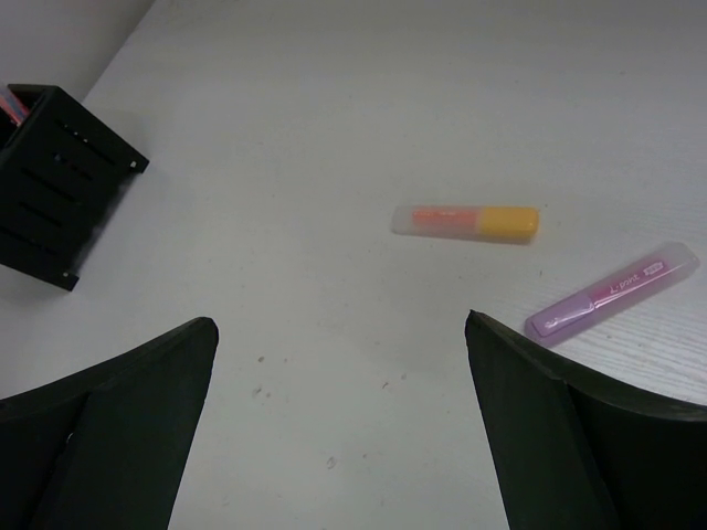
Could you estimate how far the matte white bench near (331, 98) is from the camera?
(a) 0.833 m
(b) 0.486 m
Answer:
(b) 0.486 m
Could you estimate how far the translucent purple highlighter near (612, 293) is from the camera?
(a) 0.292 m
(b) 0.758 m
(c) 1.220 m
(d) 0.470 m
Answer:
(a) 0.292 m
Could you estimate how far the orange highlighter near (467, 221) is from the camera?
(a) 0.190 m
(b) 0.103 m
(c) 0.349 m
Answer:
(c) 0.349 m
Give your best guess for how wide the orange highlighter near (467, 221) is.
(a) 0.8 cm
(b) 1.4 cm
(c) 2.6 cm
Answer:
(c) 2.6 cm
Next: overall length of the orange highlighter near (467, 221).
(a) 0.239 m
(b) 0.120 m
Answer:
(b) 0.120 m
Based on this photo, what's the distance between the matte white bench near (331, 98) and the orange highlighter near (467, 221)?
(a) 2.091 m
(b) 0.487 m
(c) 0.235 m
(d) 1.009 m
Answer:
(c) 0.235 m
